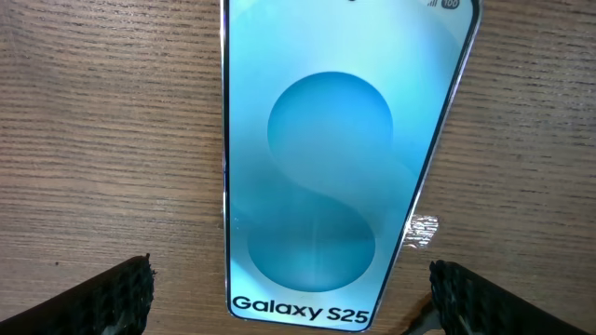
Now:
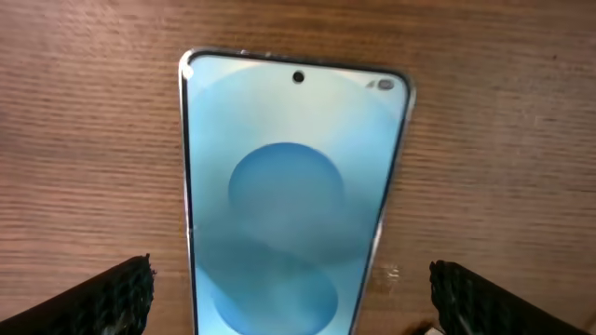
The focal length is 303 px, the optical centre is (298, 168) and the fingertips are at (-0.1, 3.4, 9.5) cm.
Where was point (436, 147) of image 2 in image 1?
[495, 85]
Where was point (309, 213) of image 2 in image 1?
[352, 155]
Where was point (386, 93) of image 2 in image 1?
[452, 13]
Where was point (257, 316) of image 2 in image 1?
[290, 263]
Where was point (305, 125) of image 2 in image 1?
[356, 52]
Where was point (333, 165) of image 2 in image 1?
[384, 100]
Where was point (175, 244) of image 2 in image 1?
[210, 186]
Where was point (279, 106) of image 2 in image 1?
[328, 29]
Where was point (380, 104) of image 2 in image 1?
[443, 27]
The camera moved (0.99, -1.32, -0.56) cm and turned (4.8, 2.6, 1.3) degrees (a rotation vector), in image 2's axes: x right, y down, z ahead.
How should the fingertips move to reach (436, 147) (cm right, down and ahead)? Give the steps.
In image 1: (495, 85)
Lens distortion: small
Corrected for the turn = (495, 85) rotated by (-4.8, -2.6, -1.3) degrees = (471, 110)
Disparity in y = 110 - 147 = -37 px
Pixels from centre = 110 - 168 = -58 px
Depth = (focal length × move down - pixels from centre × move ahead) / disparity = (303 × (-1.32) - (-58) × (-0.56)) / (-37) = (-399.96 - 32.48) / (-37) = -432.44 / (-37) = 11.7 cm
Right of the camera = (x - centre x) × depth / focal length = (436 - 298) × 11.7 / 303 = 5.3 cm
Down from the camera = (y - centre y) × depth / focal length = (147 - 168) × 11.7 / 303 = -0.8 cm
Offset = (right, down, depth) - fingertips = (5.3, -0.8, 11.7) - (-0.1, 3.4, 9.5) = (5.4, -4.2, 2.2) cm
Between the fingers? no
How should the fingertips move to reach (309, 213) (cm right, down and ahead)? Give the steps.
In image 1: (352, 155)
Lens distortion: small
Corrected for the turn = (352, 155) rotated by (-4.8, -2.6, -1.3) degrees = (338, 179)
Disparity in y = 179 - 213 = -34 px
Pixels from centre = 179 - 168 = 11 px
Depth = (focal length × move down - pixels from centre × move ahead) / disparity = (303 × (-1.32) - 11 × (-0.56)) / (-34) = (-399.96 - (-6.16)) / (-34) = -393.8 / (-34) = 11.6 cm
Right of the camera = (x - centre x) × depth / focal length = (309 - 298) × 11.6 / 303 = 0.4 cm
Down from the camera = (y - centre y) × depth / focal length = (213 - 168) × 11.6 / 303 = 1.7 cm
Offset = (right, down, depth) - fingertips = (0.4, 1.7, 11.6) - (-0.1, 3.4, 9.5) = (0.5, -1.7, 2.1) cm
Between the fingers? no
